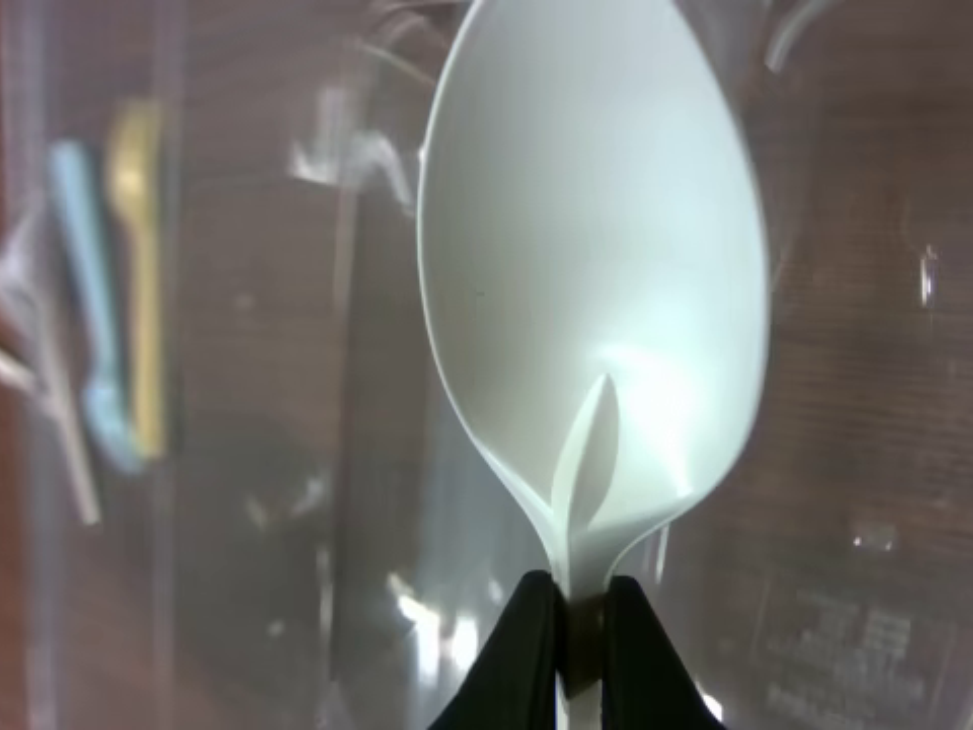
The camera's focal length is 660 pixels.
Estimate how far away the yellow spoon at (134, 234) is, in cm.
29.8
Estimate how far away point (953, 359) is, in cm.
16.6
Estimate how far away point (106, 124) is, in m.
0.296
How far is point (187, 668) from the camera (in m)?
0.310
